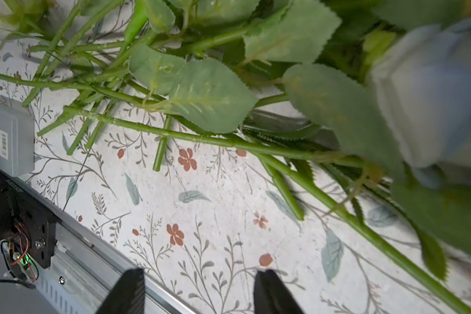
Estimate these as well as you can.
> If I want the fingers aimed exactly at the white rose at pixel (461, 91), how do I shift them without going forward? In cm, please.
7.8 to the right, then 5.6 up
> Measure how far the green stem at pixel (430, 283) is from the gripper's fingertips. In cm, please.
11.7
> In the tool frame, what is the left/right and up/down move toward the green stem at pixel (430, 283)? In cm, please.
10.7 to the right, then 3.8 down
